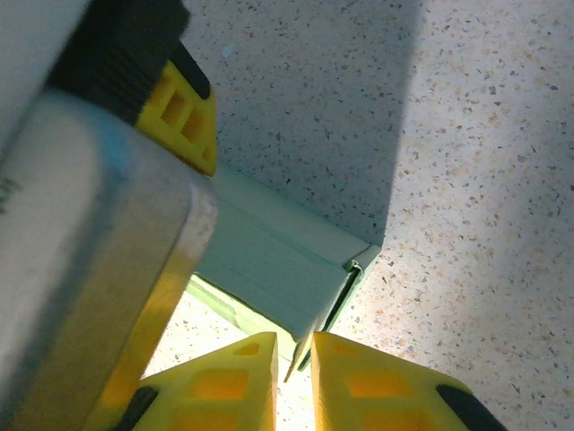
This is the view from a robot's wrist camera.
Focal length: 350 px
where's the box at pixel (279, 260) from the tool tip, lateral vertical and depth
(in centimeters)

Left: 0.5 centimeters, up: 0.5 centimeters, forward: 3.5 centimeters.

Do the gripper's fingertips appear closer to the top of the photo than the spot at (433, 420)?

Yes.

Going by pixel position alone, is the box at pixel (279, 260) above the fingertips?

Yes.

